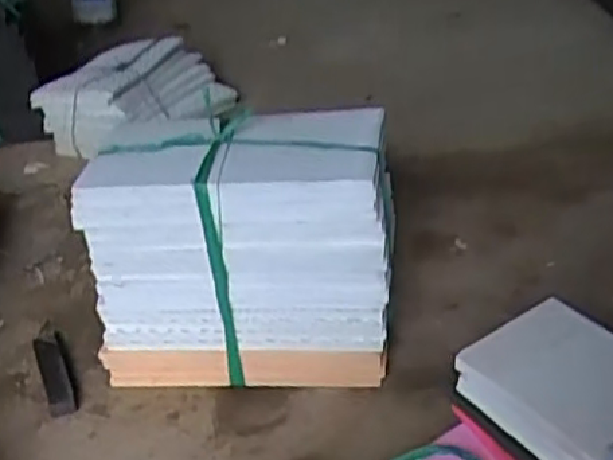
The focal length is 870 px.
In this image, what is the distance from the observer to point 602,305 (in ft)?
3.34

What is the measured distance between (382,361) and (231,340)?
152 millimetres

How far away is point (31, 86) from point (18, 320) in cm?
53.0

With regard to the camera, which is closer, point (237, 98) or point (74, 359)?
point (74, 359)

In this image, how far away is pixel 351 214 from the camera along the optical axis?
808 millimetres

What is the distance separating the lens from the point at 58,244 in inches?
45.57

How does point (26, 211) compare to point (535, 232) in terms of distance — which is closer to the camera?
point (535, 232)

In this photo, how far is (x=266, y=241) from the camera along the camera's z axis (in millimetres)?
826

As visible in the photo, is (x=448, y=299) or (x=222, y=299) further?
(x=448, y=299)

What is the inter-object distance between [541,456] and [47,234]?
2.577ft

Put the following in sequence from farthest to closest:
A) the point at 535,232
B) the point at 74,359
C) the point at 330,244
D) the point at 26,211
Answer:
the point at 26,211, the point at 535,232, the point at 74,359, the point at 330,244

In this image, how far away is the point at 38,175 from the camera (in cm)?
138.3

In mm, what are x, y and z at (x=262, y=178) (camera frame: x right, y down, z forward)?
(-40, -47, 801)

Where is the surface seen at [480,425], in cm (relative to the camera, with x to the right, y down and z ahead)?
(13.7, 15.4, 69.1)

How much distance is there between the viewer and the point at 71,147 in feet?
4.62

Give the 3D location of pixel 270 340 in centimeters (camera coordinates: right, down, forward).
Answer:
(-3.6, 11.1, 87.4)

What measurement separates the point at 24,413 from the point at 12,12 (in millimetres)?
705

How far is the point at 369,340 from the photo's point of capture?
0.87 meters

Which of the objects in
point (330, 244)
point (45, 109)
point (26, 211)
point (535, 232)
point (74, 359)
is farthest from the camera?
point (45, 109)

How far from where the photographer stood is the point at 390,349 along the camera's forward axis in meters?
0.90

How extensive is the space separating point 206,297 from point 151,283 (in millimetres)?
56

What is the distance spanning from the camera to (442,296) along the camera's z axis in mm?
1006

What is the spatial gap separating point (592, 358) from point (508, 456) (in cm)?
9.9
